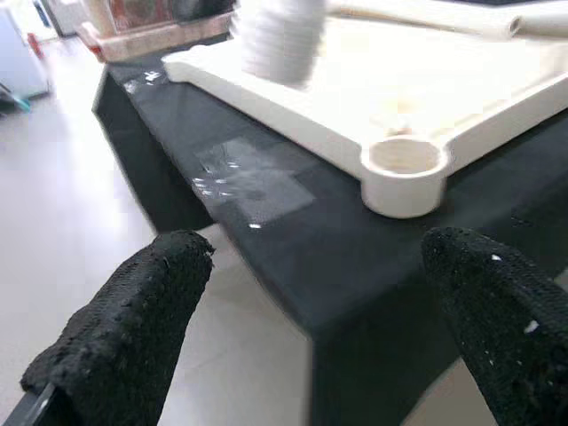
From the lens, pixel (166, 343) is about 3 inches away.
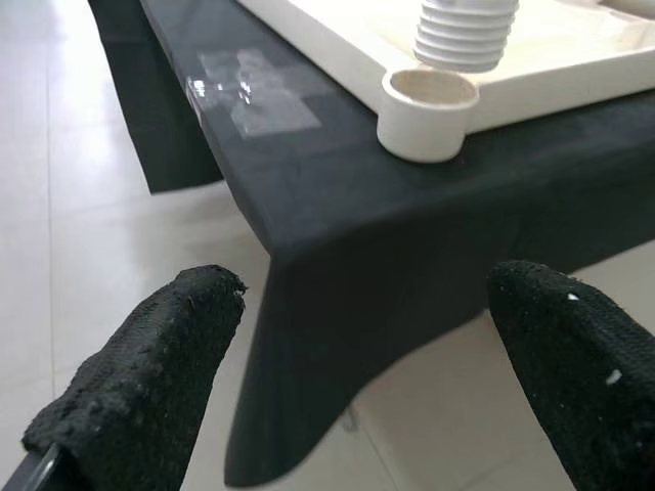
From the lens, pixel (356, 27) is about 13 inches away.
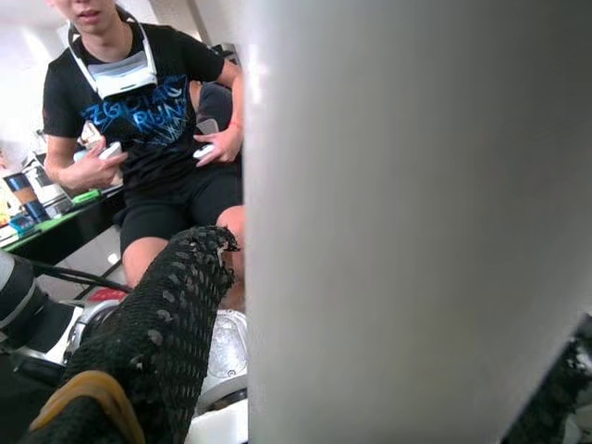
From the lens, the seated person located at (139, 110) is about 44 inches away.
